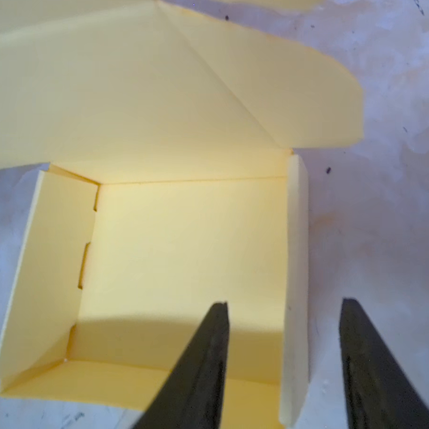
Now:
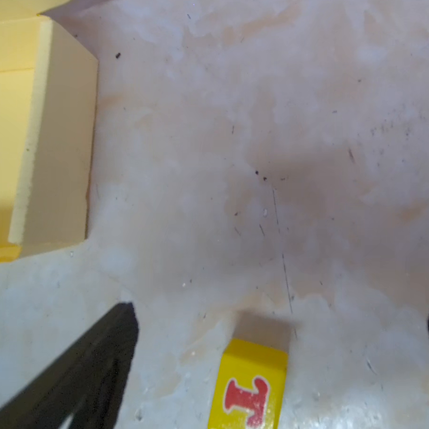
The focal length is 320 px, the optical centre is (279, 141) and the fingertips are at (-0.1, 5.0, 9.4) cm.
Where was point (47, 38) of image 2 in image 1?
[296, 175]
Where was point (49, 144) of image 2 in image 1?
[298, 293]
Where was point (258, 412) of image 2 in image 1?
out of view
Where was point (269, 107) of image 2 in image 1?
out of view
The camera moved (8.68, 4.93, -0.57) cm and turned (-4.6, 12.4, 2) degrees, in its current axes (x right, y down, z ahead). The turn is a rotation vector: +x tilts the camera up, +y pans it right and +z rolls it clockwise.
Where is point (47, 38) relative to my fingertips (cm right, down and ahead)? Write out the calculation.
In image 1: (296, 175)
Lens distortion: small
With the camera's turn undone = (296, 175) rotated by (4.6, -12.4, -2) degrees = (227, 150)
Parallax in x = 227 - 47 = 180 px
Pixels from centre = 227 - 279 = -52 px
Depth = (focal length * move right - pixels from centre * move ahead) / parallax = (320 * 8.68 - (-52) * (-0.57)) / 180 = (2777.6 - 29.64) / 180 = 2747.96 / 180 = 15.3 cm
Right of the camera ≈ -11.2 cm
Down from the camera ≈ -4.7 cm
Offset = (right, down, depth) - fingertips = (-11.2, -4.7, 15.3) - (-0.1, 5.0, 9.4) = (-11.1, -9.7, 5.9) cm
If I closed now, would that point be between the fingertips? no
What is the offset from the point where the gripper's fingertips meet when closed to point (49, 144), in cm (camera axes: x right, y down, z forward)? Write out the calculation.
In image 1: (298, 293)
Lens distortion: small
With the camera's turn undone = (298, 293) rotated by (4.6, -12.4, -2) degrees = (234, 264)
Parallax in x = 234 - 49 = 185 px
Pixels from centre = 234 - 279 = -45 px
Depth = (focal length * move right - pixels from centre * move ahead) / parallax = (320 * 8.68 - (-45) * (-0.57)) / 185 = (2777.6 - 25.65) / 185 = 2751.95 / 185 = 14.9 cm
Right of the camera = (x - centre x) * depth / focal length = (49 - 279) * 14.9 / 320 = -10.7 cm
Down from the camera = (y - centre y) * depth / focal length = (144 - 141) * 14.9 / 320 = 0.1 cm
Offset = (right, down, depth) - fingertips = (-10.7, 0.1, 14.9) - (-0.1, 5.0, 9.4) = (-10.6, -4.9, 5.5) cm
If I closed now, would that point be between the fingertips? no
